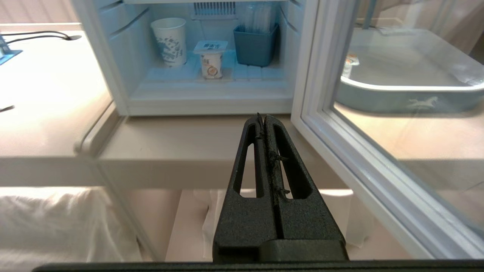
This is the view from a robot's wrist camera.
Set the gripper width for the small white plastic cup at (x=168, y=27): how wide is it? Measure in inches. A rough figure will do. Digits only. 2
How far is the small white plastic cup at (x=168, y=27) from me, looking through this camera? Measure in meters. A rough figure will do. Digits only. 0.54
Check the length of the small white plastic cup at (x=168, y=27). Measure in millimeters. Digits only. 100
